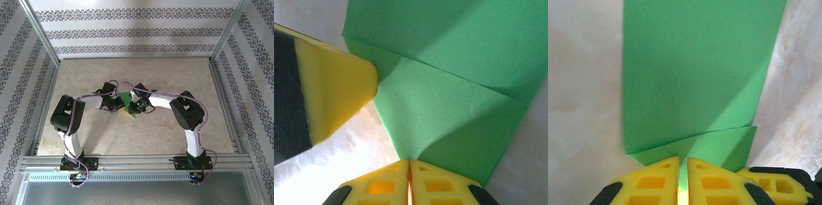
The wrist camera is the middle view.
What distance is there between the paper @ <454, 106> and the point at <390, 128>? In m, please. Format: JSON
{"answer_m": 0.039}
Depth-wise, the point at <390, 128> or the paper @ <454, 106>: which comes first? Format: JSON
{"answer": "paper @ <454, 106>"}
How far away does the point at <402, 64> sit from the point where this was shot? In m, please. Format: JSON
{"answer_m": 0.081}
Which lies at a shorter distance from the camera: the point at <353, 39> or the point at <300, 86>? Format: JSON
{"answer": "point at <300, 86>"}
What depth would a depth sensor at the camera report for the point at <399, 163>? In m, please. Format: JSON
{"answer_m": 0.084}
